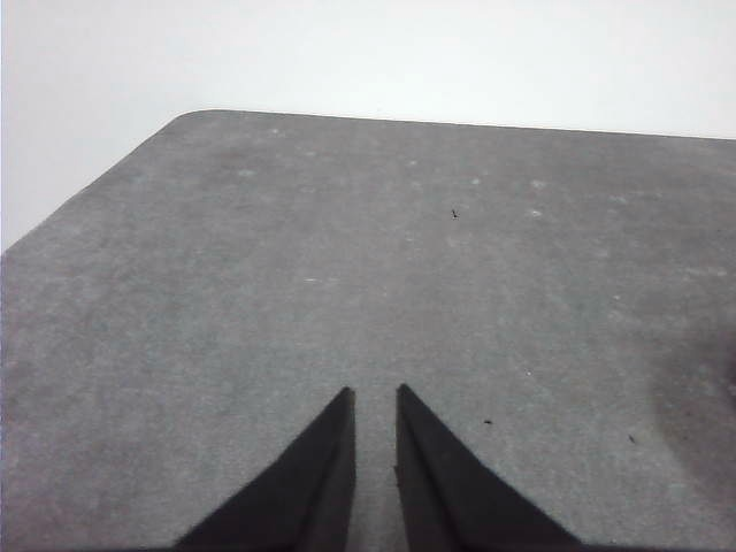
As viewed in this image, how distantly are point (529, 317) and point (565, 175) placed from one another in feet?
0.934

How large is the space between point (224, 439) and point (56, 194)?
66.4 centimetres

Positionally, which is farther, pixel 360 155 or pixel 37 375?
pixel 360 155

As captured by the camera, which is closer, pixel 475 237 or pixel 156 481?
pixel 156 481

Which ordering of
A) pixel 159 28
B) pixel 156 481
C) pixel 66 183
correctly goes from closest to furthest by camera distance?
pixel 156 481 → pixel 159 28 → pixel 66 183

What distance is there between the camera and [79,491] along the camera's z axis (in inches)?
9.12

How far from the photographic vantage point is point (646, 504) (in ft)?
0.783

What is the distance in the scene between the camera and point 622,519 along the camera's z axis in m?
0.232

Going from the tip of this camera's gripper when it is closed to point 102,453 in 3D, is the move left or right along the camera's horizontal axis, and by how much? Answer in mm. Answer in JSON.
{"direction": "left", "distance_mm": 131}

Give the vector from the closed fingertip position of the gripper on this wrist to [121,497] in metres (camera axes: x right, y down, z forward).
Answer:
(-0.113, 0.067, 0.107)

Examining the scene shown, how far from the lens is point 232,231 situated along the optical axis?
439 mm

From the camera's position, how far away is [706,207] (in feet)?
1.718

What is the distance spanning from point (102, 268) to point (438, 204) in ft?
0.963

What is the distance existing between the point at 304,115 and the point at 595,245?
44.5 centimetres

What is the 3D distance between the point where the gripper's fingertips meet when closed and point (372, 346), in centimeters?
20.0

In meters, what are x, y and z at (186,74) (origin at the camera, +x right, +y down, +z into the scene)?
(-0.251, -0.268, 0.695)

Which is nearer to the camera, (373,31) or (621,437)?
(621,437)

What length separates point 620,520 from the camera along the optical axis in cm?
23.1

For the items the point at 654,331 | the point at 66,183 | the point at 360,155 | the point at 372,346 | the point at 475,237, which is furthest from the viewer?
the point at 66,183

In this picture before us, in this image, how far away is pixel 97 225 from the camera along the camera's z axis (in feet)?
1.435

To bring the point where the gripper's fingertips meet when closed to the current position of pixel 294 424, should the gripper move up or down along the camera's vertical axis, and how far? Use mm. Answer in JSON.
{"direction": "down", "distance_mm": 47}

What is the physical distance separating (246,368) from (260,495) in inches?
9.13

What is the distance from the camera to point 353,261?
1.337 feet

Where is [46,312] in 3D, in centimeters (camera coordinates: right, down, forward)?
(-21.3, 2.3, 33.8)

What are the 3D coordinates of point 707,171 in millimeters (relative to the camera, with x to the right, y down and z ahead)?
(382, -121, 606)

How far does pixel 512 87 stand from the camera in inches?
27.69

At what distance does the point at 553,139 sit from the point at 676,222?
9.17 inches
